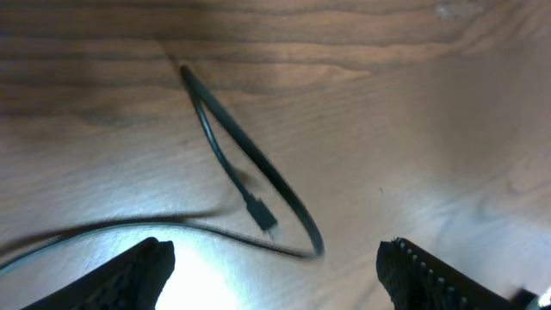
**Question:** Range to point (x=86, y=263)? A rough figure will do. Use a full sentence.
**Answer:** The camera sees point (x=86, y=263) at a depth of 15 cm.

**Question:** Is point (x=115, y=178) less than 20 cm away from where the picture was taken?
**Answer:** Yes.

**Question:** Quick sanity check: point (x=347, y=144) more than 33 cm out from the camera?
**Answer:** No.

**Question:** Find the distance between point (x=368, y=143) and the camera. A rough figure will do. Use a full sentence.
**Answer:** The depth of point (x=368, y=143) is 25 cm.

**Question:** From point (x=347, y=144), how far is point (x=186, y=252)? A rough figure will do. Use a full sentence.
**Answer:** Taking depth into account, point (x=347, y=144) and point (x=186, y=252) are 15 cm apart.

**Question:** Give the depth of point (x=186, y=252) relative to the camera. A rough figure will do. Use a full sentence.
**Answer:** The z-distance from the camera to point (x=186, y=252) is 18 cm.

